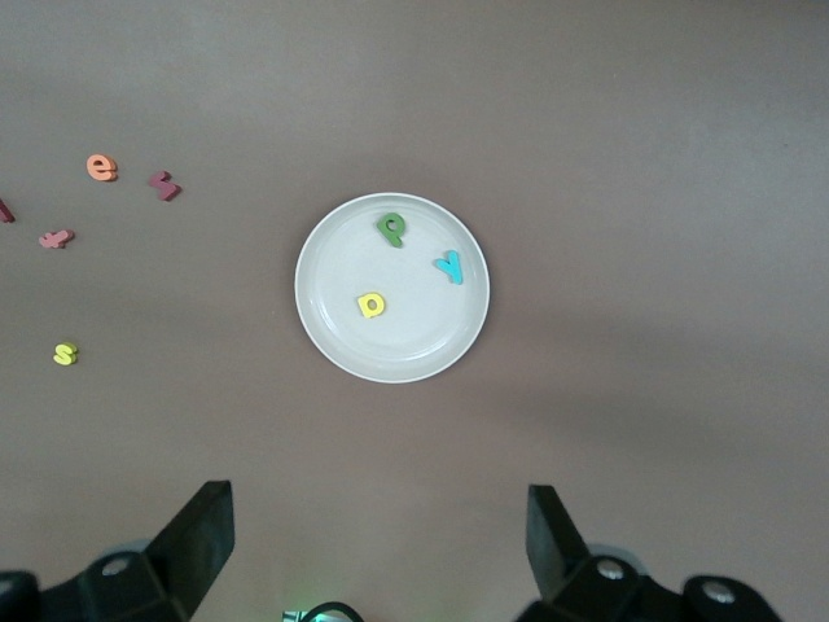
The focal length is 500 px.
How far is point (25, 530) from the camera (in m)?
0.643
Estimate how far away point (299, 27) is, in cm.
47.5
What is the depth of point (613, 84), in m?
0.476
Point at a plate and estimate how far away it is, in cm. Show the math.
Pixel: (393, 310)
Endpoints: (295, 288), (488, 288)
Size in the image = 488 - 295 = 193 px
Physical size ~ 19.8 cm
Depth = focal length * physical size / size in the image = 500 * 19.8 / 193 = 51.3 cm
